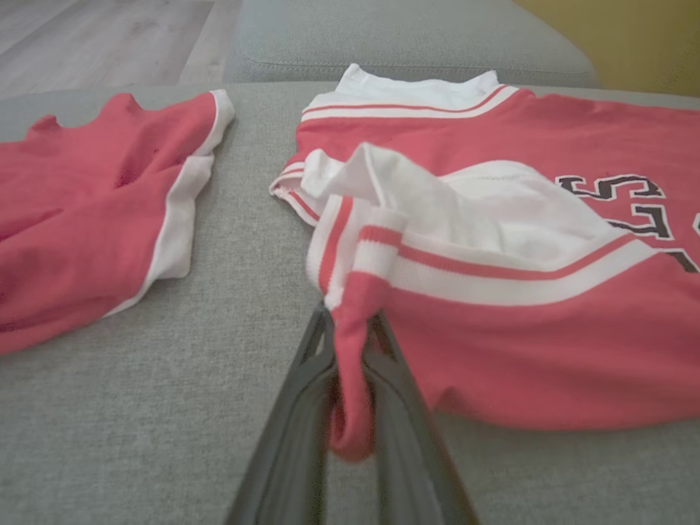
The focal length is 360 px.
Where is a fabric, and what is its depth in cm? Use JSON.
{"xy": [413, 39], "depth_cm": 47.3}
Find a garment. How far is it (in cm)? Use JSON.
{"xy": [37, 227], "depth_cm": 12.3}
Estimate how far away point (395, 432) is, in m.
0.065
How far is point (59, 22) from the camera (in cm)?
152.3
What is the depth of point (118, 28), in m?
1.487
